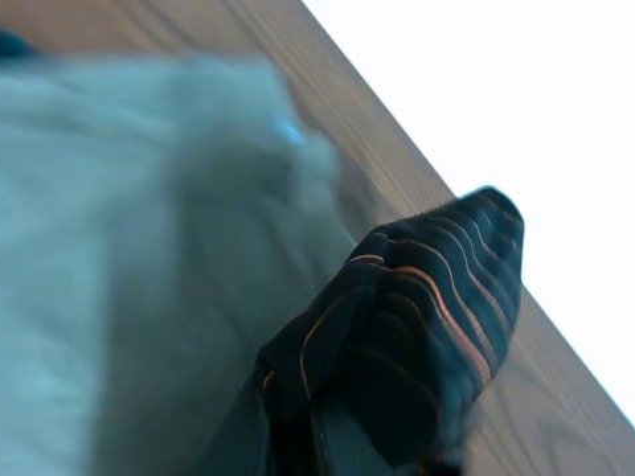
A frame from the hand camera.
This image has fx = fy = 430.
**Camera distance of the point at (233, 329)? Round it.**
Maybe 23 cm.

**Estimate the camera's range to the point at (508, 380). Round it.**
About 38 cm.

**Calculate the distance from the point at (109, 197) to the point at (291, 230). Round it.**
Straight line: 11 cm.

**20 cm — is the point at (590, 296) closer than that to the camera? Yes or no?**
no

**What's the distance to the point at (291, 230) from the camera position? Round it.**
Looks like 27 cm.

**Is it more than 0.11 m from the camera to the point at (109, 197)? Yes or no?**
yes

